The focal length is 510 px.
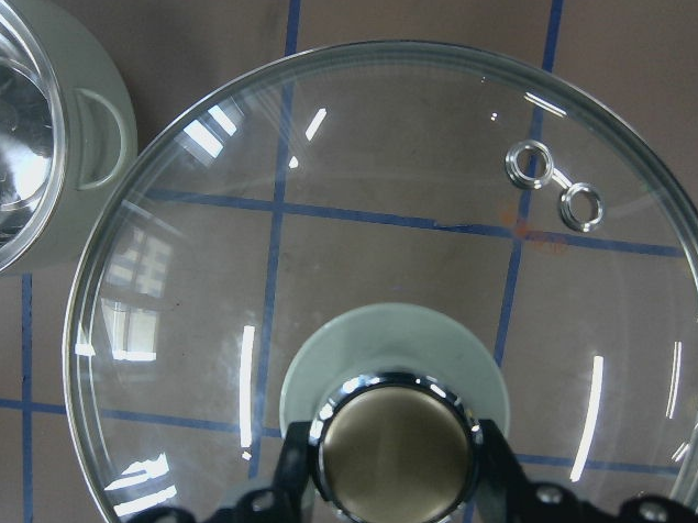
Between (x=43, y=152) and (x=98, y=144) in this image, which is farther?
(x=43, y=152)

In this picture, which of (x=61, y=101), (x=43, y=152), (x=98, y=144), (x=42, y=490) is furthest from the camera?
(x=42, y=490)

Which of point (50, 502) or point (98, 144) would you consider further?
point (50, 502)

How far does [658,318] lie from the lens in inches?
17.44

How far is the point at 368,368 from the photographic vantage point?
0.146 metres

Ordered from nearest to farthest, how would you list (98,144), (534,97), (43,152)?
(534,97) → (98,144) → (43,152)

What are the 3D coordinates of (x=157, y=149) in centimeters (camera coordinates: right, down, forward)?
(-7.1, -4.2, 19.0)

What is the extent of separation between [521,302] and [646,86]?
23.2cm

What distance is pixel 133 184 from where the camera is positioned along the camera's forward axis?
0.190 meters

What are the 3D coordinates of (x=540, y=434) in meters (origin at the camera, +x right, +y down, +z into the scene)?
(0.190, 0.172, 0.503)

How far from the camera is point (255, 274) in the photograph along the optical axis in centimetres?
42.7

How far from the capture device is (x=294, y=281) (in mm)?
447

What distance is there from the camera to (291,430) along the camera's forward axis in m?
0.147

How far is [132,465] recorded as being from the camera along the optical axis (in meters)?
0.204

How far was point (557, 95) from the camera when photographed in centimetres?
18.4

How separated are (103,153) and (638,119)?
46.8 centimetres

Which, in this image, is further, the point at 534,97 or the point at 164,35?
the point at 164,35

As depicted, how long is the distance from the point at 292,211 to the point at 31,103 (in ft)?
0.790

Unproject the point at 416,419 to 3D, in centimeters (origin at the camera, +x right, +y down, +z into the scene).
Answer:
(1.8, 4.2, 13.5)

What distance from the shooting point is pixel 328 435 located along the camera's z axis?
135mm

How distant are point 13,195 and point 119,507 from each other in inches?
14.13

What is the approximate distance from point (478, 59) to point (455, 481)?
5.59 inches

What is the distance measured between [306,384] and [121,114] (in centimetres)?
32.6
